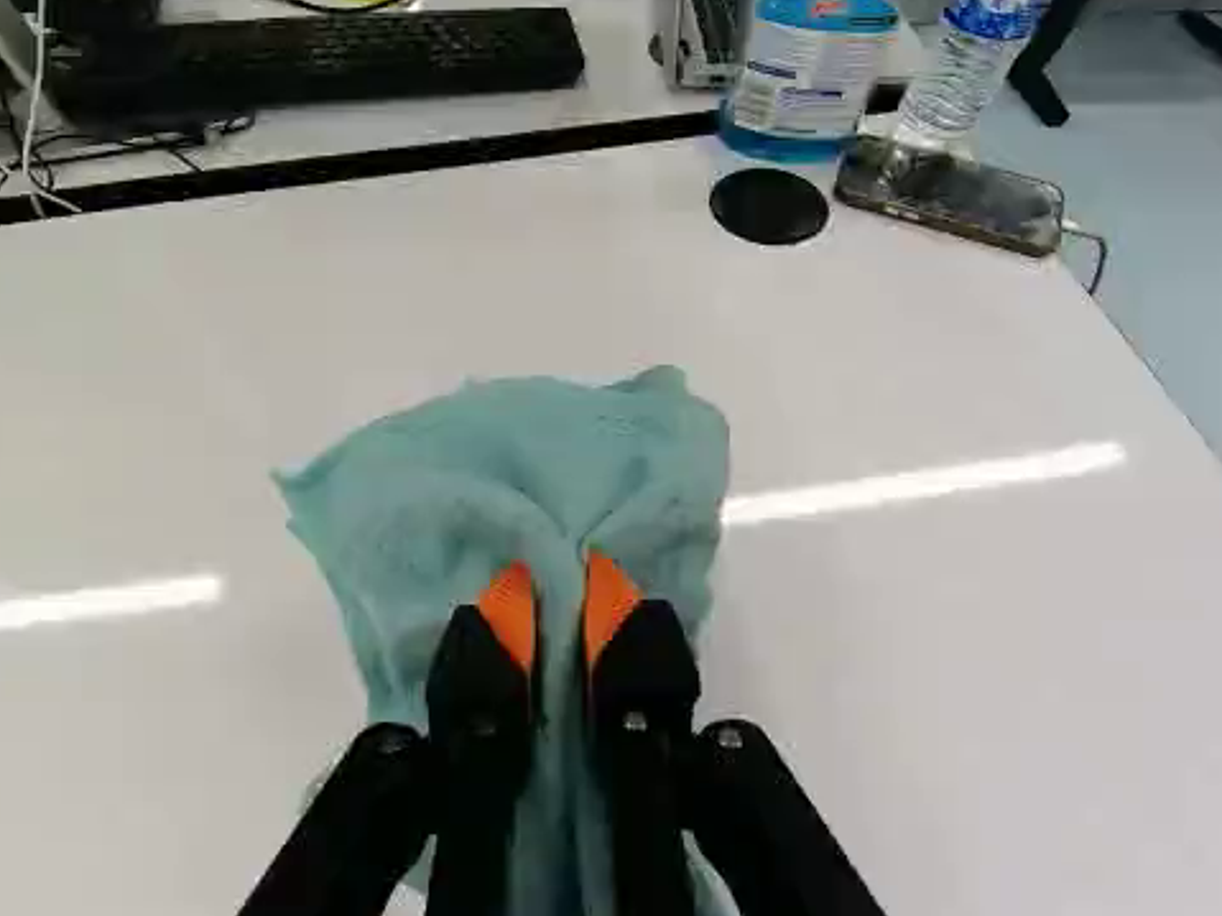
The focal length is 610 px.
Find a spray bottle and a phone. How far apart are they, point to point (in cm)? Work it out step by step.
Spray bottle: at (820, 26), depth ≈ 40.8 cm
Phone: at (950, 195), depth ≈ 45.8 cm
Offset across the image ≈ 15.1 cm
Depth offset = 45.8 - 40.8 = 5.0 cm
Distance = sqrt(offset across the image^2 + depth offset^2) = sqrt(15.1^2 + 5.0^2) = 15.9 cm
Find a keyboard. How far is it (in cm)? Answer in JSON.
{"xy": [327, 70], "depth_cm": 51.2}
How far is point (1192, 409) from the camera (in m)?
1.327
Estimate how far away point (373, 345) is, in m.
0.403
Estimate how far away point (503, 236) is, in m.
0.456
